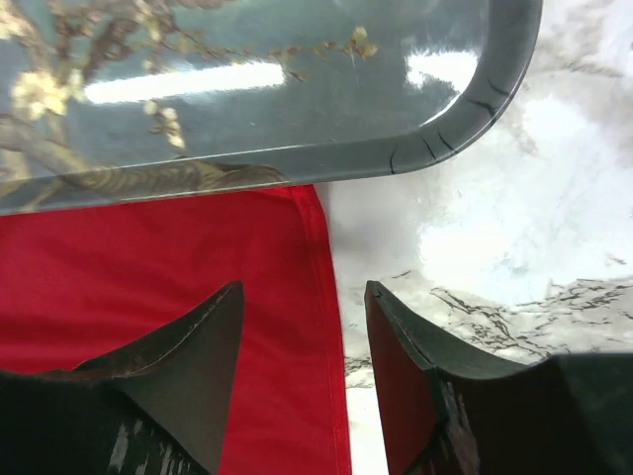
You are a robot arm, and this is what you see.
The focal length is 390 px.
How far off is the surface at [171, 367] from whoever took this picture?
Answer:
7.8 cm.
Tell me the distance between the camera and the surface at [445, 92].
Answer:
13.9 cm.
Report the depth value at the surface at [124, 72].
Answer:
15.0 cm.
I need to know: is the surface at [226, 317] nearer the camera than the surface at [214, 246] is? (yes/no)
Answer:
Yes.
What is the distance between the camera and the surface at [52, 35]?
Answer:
14.8 cm.
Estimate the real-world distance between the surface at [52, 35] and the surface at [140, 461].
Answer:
15.9 cm.
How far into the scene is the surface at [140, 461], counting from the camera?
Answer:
6.9 cm.
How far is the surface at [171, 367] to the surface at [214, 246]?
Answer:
10.4 cm.
